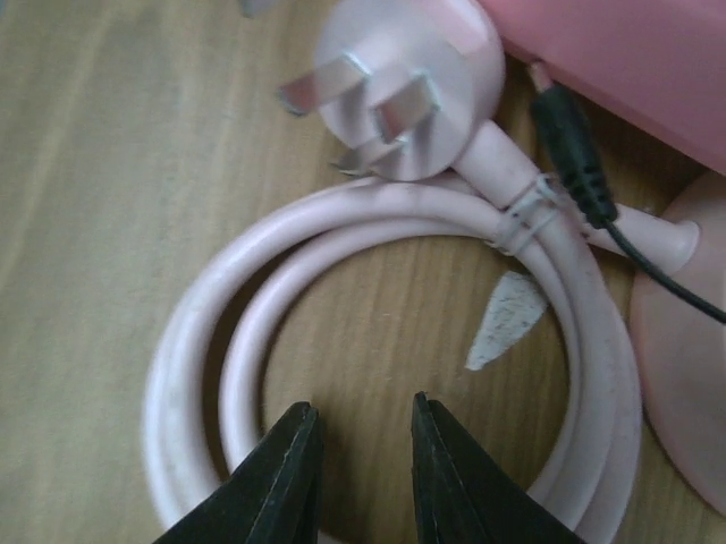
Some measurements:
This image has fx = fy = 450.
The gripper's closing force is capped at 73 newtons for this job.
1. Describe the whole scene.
A pale pink power cord lies looped on a brown surface with a wood-like grain, with its pronged plug near the top. A thin black cable with a small round-tipped connector crosses the right side, next to some pink objects. Two dark gripper fingers reach in from the bottom edge.
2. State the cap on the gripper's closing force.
The closing force is capped at 73 newtons.
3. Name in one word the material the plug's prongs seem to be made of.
Metal
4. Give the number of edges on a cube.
Twelve edges
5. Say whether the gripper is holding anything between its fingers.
No, there is nothing held between the gripper's fingers.
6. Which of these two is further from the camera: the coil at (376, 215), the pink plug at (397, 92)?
That's the coil.
